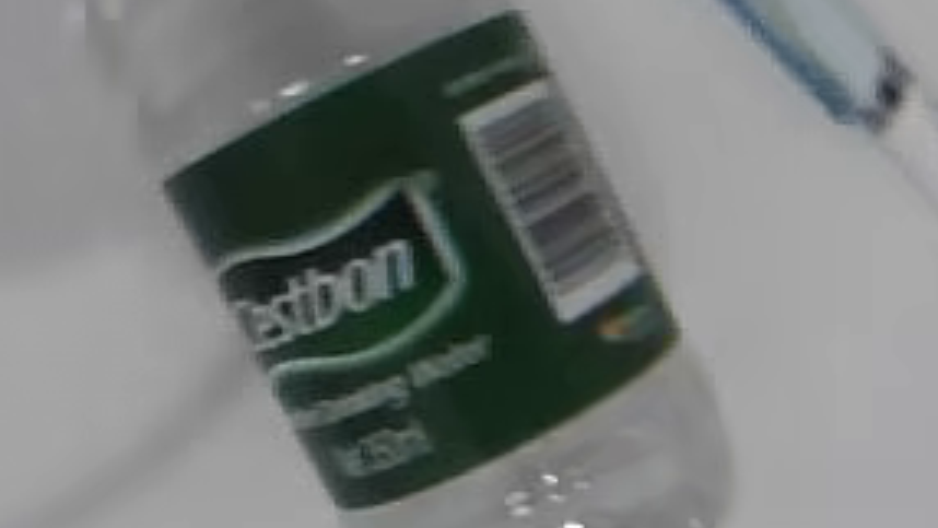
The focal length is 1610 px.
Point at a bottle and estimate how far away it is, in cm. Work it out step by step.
Location: (365, 142)
Edge pixels: (164, 180), (510, 0)
Size in the image = sqrt((510 - 164)^2 + (180 - 0)^2) = 390 px
True size ≈ 5.4 cm
Depth = focal length * true size / size in the image = 1610 * 5.4 / 390 = 22.3 cm
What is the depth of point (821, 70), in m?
0.273
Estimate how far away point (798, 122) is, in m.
0.279
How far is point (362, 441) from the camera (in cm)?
21.9
